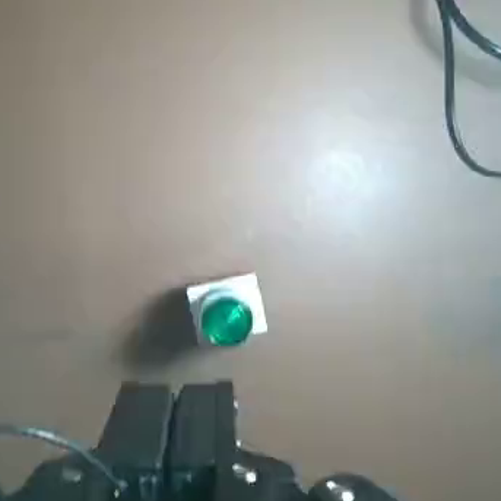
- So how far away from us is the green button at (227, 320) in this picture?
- 25.8 centimeters
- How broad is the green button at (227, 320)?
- 2.3 centimeters
